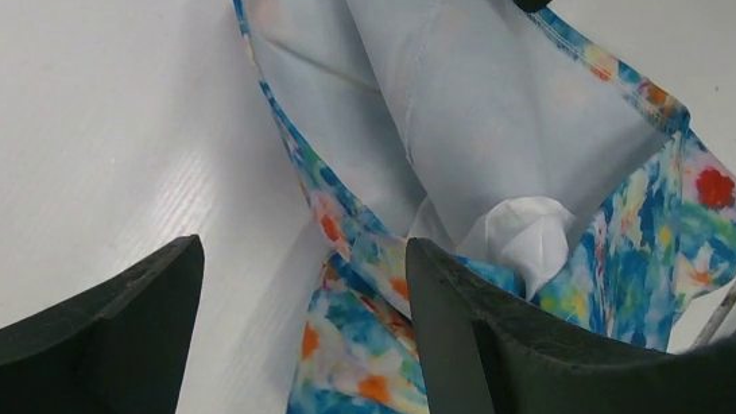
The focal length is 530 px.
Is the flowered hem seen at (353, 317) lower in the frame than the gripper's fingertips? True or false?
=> true
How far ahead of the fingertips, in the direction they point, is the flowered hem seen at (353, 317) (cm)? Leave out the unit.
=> 1.6
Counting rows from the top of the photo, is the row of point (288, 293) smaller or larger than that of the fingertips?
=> larger
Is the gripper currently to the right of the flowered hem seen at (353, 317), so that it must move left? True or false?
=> false
